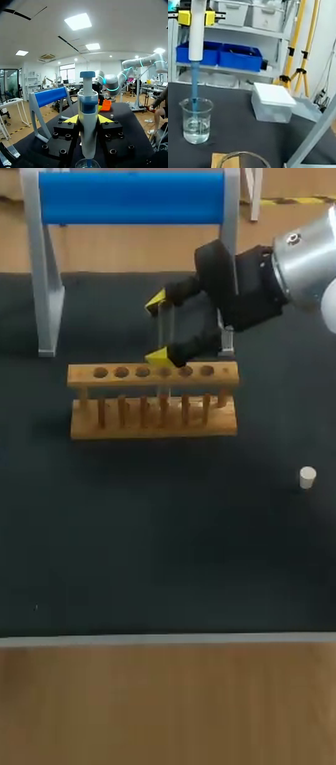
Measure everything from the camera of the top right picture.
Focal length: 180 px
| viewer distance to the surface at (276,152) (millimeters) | 374 |
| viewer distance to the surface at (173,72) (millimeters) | 1752 |
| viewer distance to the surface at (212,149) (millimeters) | 344 |
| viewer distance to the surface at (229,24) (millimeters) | 1603 |
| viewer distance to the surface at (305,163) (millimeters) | 353 |
